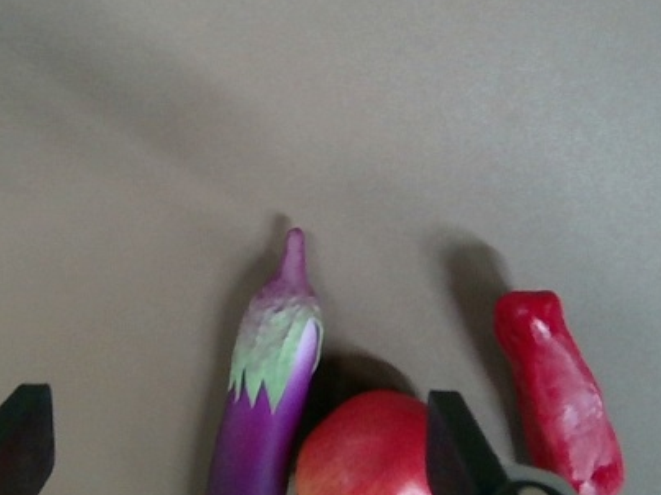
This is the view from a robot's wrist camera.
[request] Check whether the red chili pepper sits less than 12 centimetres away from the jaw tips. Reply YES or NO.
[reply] NO
